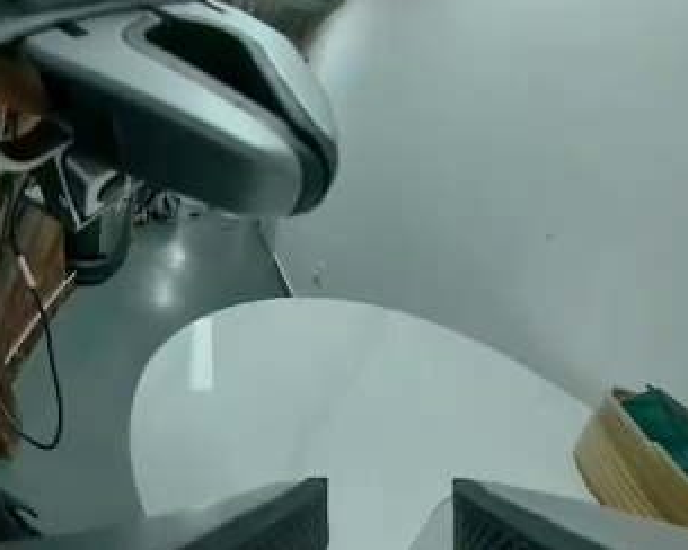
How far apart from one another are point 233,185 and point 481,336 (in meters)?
0.77

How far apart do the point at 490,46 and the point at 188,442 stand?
3.789 ft

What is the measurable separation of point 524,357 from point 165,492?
0.65 metres

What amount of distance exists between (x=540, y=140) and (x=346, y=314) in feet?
1.87

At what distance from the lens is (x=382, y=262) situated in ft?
4.23

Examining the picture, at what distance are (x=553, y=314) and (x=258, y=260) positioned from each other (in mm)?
3082

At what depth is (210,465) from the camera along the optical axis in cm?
24.9

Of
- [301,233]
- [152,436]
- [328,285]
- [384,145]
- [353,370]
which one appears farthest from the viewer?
[301,233]

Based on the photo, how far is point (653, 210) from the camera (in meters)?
0.42

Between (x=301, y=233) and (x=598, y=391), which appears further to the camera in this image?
(x=301, y=233)

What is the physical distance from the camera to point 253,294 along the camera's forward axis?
2.65m

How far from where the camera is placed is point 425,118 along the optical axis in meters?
1.15

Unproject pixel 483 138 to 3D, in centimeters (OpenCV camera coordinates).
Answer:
(36.6, -37.6, 85.0)

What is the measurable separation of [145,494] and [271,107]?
0.26 m

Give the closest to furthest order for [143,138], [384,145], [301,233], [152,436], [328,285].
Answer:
[143,138], [152,436], [384,145], [328,285], [301,233]

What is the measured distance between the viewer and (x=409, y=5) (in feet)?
4.62

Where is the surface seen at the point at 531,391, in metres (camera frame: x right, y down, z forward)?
(0.300, 0.183, 0.475)

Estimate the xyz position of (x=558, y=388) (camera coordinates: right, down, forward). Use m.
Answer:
(0.371, 0.193, 0.499)

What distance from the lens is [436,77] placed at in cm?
111.9

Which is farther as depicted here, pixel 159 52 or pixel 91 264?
pixel 91 264

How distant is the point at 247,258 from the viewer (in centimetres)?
337.8

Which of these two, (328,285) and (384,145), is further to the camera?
(328,285)

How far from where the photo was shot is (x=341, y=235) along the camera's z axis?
1739mm
